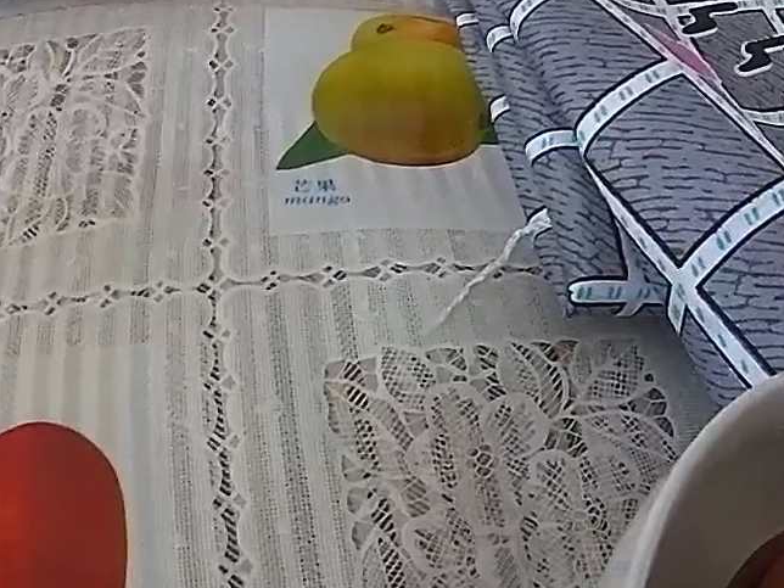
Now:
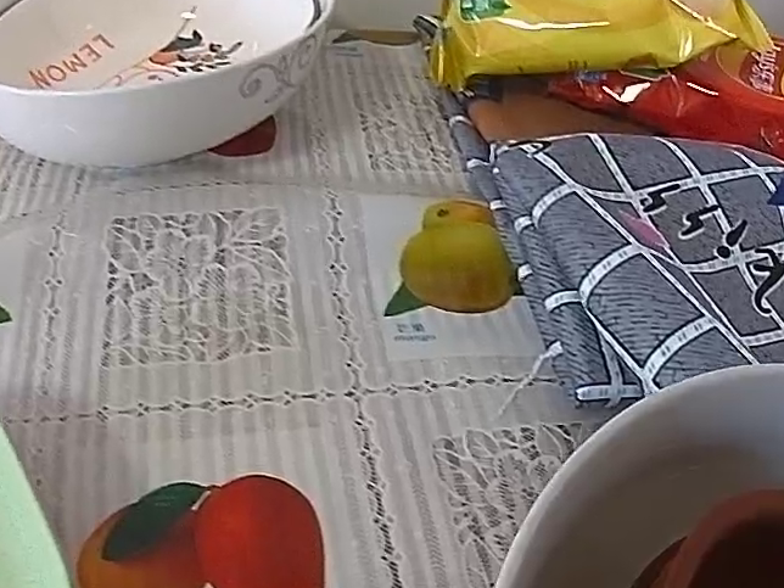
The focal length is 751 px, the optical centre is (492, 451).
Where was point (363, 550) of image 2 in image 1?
[190, 554]
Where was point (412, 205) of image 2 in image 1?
[342, 20]
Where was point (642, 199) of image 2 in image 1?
[681, 16]
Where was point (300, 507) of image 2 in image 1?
[97, 475]
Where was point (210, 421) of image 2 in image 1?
out of view
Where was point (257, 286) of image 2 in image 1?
[99, 134]
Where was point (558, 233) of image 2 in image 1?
[549, 44]
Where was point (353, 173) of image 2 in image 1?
out of view
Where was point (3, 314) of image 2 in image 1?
out of view
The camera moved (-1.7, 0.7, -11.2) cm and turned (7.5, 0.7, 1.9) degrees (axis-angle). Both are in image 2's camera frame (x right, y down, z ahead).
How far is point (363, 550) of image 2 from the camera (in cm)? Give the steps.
Match in image 1: (190, 554)
Lens distortion: too large to triangulate
Depth ≈ 24.6 cm
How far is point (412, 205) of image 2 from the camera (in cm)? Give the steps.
Match in image 1: (342, 20)
Lens distortion: too large to triangulate
Depth ≈ 33.3 cm
